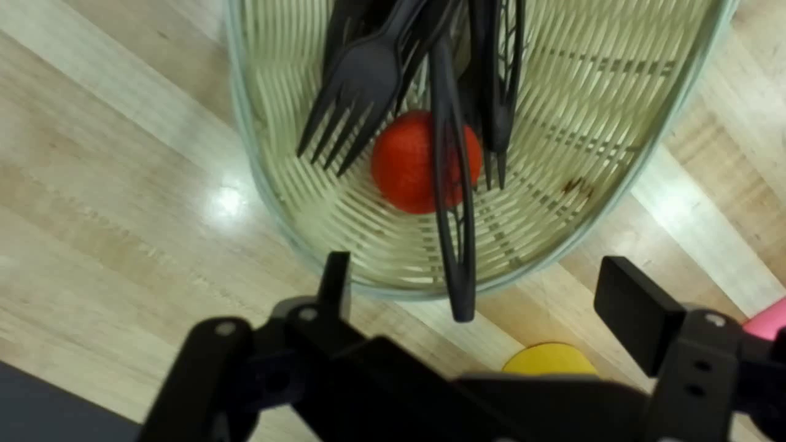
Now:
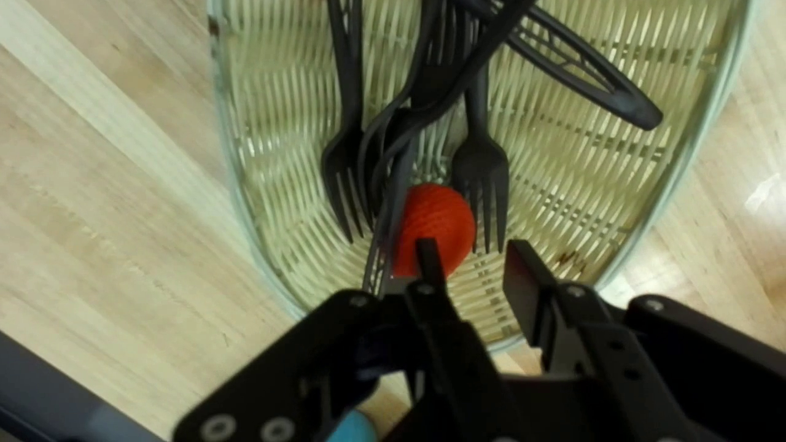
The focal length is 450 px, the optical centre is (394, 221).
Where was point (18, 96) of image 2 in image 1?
[58, 109]
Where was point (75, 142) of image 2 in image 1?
[124, 150]
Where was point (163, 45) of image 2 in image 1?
[213, 24]
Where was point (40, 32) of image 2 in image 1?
[78, 32]
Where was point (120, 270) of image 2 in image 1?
[183, 286]
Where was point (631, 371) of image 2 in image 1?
on the gripper
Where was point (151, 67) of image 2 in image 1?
[202, 50]
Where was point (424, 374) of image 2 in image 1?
on the gripper
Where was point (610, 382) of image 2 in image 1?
on the gripper
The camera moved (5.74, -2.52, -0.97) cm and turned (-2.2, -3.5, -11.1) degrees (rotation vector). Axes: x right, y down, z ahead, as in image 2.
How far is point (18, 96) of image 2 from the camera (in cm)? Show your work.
Match in image 1: (58, 109)
Lens distortion: small
With the camera's turn undone = (58, 109) rotated by (2.2, 3.5, 11.1) degrees = (123, 37)
Shift in x = 123 − 18 = 105 px
Pixels from centre = 123 − 394 = -271 px
Depth = (focal length × move right − pixels from centre × move ahead) / shift = (450 × 5.74 − (-271) × (-0.97)) / 105 = (2583 − 262.87) / 105 = 2320.13 / 105 = 22.1 cm
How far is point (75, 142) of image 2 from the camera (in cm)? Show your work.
Match in image 1: (124, 150)
Lens distortion: small
With the camera's turn undone = (124, 150) rotated by (2.2, 3.5, 11.1) degrees = (177, 88)
Shift in x = 177 − 75 = 102 px
Pixels from centre = 177 − 394 = -217 px
Depth = (focal length × move right − pixels from centre × move ahead) / shift = (450 × 5.74 − (-217) × (-0.97)) / 102 = (2583 − 210.49) / 102 = 2372.51 / 102 = 23.3 cm
